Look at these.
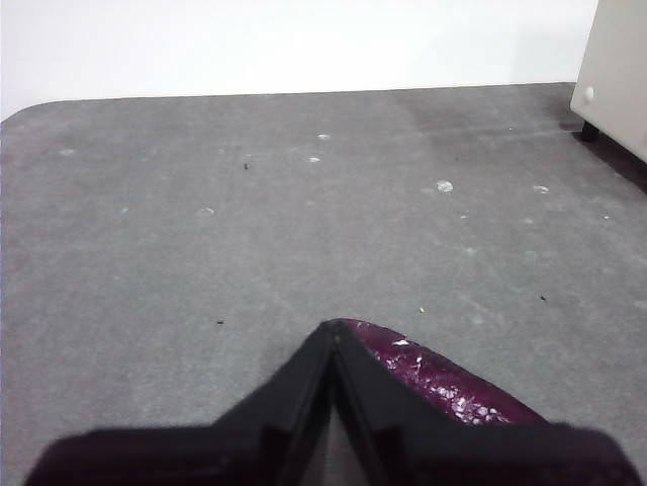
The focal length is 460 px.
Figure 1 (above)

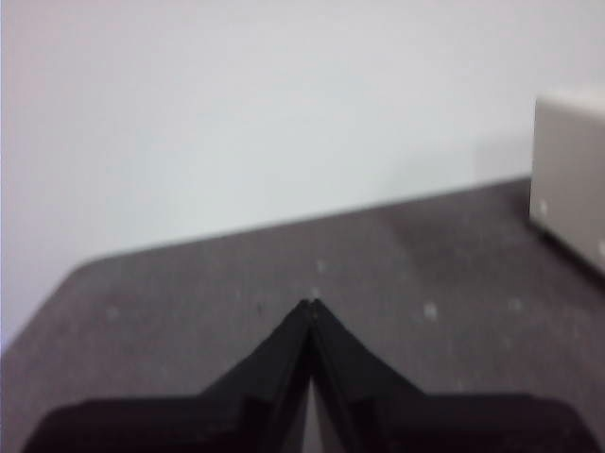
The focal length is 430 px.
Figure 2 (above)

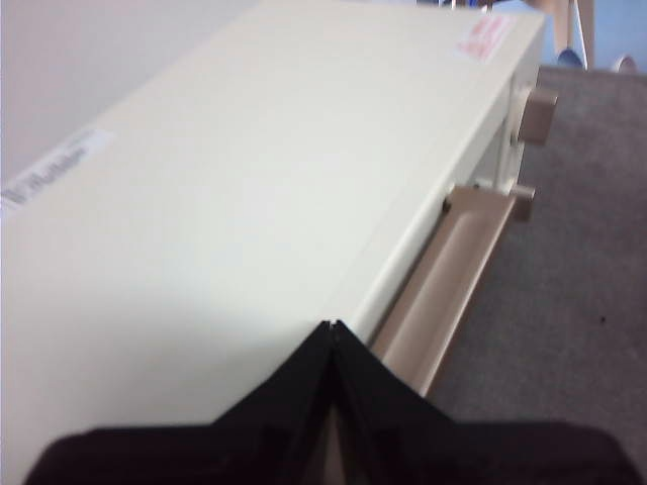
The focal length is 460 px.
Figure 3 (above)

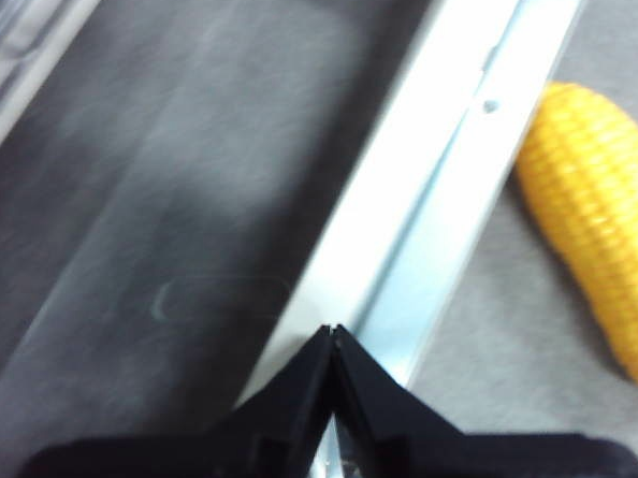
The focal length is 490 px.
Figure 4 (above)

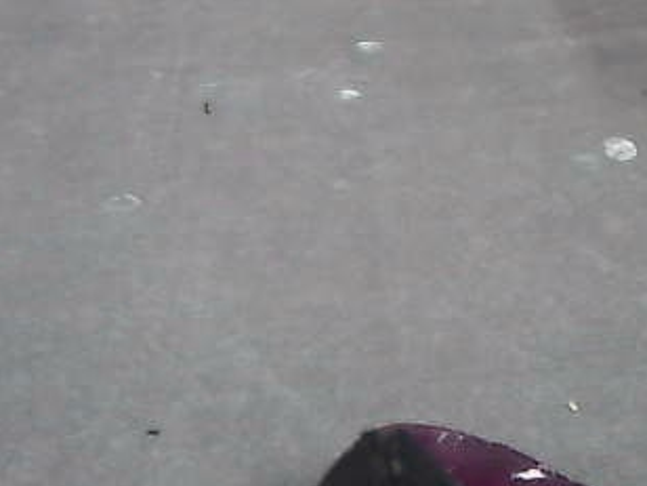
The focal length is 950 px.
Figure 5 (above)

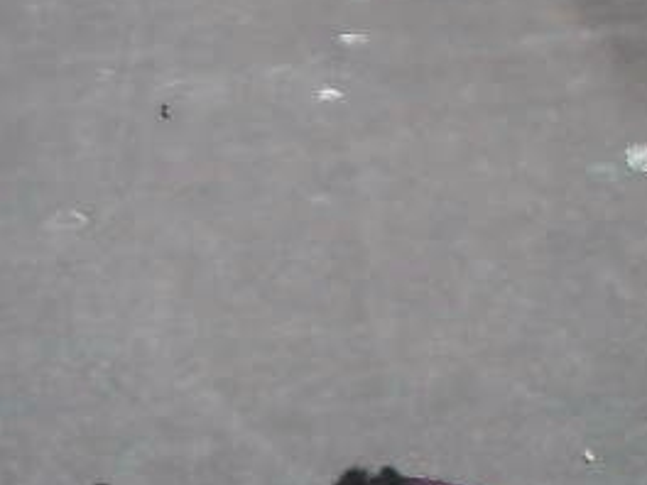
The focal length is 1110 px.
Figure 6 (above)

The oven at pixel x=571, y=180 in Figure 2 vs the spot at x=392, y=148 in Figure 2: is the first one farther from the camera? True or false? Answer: False.
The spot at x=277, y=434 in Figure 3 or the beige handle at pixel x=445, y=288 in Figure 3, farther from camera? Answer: beige handle at pixel x=445, y=288 in Figure 3
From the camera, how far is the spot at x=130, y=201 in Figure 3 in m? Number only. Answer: 0.201
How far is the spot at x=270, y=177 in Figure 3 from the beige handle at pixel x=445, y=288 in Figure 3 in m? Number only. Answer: 0.087
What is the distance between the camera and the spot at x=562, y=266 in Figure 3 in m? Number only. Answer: 0.384
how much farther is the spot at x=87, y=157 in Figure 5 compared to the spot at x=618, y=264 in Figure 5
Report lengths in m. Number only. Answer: 0.098
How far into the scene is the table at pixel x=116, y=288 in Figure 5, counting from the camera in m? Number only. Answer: 0.371
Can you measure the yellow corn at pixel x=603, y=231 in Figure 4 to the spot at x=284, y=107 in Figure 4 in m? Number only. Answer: 0.120
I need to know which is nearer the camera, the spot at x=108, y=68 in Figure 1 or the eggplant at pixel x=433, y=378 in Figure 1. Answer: eggplant at pixel x=433, y=378 in Figure 1
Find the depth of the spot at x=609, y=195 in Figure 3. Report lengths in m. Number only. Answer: 0.425
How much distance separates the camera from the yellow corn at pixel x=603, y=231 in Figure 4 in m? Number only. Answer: 0.159
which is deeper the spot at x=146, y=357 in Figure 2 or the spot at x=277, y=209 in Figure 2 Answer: spot at x=277, y=209 in Figure 2
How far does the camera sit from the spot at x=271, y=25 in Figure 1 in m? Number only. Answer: 0.672
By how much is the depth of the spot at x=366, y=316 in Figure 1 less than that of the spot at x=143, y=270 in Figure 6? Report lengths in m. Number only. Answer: 0.090
